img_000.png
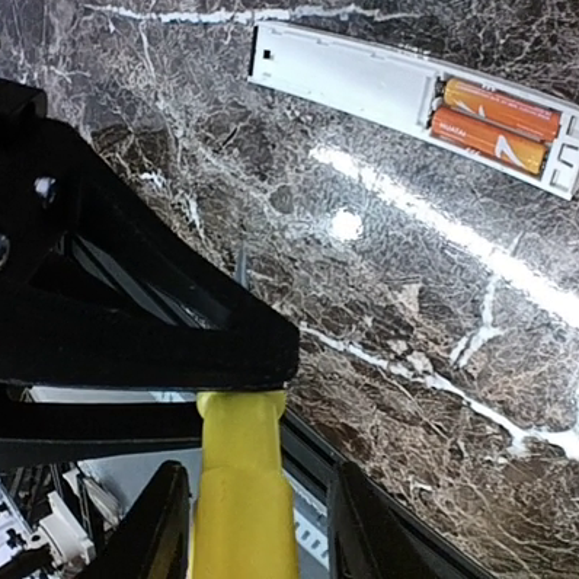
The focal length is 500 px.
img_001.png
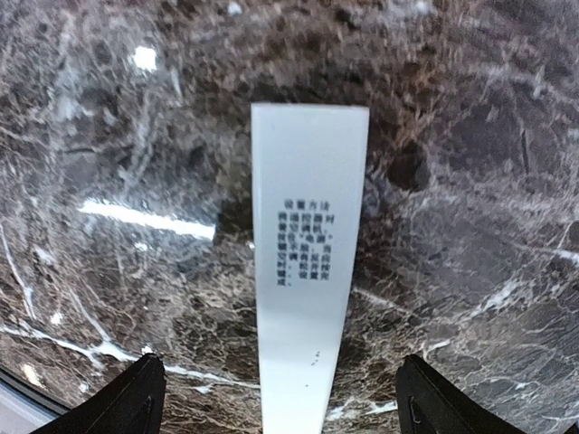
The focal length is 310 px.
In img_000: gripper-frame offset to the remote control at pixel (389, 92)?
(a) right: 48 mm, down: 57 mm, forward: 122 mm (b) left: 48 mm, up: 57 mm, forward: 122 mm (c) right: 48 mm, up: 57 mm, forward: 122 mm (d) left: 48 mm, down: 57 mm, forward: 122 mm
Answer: c
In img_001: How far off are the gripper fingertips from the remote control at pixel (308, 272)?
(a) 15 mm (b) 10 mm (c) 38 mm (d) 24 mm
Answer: c
